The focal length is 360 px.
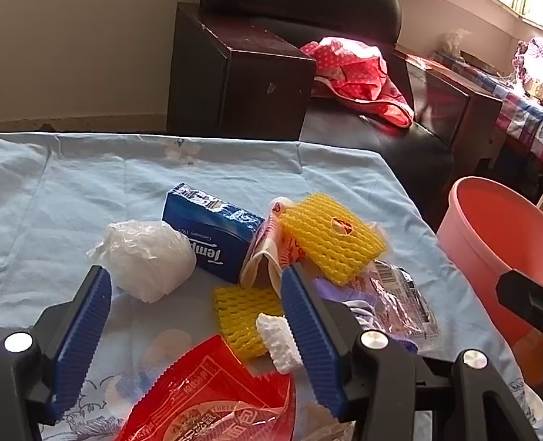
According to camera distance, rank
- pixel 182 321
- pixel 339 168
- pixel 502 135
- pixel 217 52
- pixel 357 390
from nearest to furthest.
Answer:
1. pixel 357 390
2. pixel 182 321
3. pixel 339 168
4. pixel 217 52
5. pixel 502 135

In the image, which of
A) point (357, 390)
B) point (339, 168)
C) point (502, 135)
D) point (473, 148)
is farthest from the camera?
point (502, 135)

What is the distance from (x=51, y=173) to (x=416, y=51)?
1864 millimetres

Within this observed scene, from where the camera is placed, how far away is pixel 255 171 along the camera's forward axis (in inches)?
16.24

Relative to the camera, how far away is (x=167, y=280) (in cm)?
23.3

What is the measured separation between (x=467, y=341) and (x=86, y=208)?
369 mm

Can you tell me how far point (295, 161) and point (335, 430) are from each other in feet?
1.067

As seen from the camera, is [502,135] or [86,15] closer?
[86,15]

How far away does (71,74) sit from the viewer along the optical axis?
1.077 metres

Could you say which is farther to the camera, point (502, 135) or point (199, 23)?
point (502, 135)

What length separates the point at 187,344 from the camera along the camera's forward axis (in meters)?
0.230

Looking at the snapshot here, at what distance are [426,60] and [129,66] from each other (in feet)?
3.521

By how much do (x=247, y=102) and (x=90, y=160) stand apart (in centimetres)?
37.5

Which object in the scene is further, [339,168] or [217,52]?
[217,52]

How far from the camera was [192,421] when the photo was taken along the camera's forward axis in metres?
0.168

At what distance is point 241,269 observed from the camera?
0.889 feet

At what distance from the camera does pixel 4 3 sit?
78.3 cm

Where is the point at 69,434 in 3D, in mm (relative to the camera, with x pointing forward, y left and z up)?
(155, 104, -126)

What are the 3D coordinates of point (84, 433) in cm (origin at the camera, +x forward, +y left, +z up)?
(15.9, 9.6, -12.4)

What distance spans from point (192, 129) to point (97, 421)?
81.4 cm

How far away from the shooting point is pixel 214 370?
0.192 meters

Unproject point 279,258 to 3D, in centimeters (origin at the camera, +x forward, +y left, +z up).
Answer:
(26.2, -0.6, -2.8)

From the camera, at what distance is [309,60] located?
65.1cm
